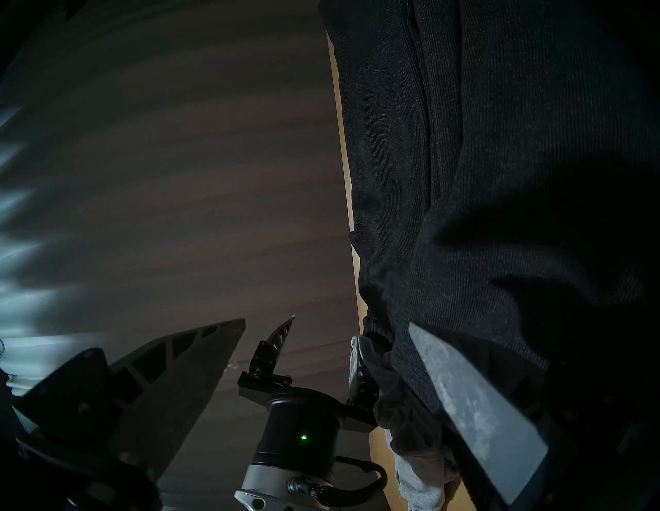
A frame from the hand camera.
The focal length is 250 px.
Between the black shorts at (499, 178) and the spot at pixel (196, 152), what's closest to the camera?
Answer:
That would be the black shorts at (499, 178).
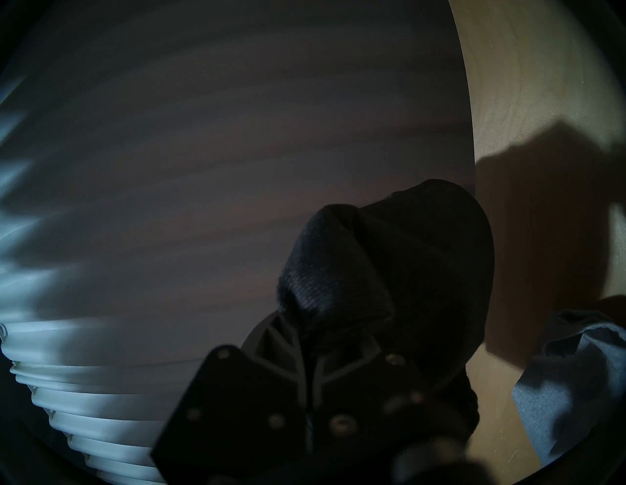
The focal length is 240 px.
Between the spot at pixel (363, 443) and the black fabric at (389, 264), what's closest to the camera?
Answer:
That would be the spot at pixel (363, 443).
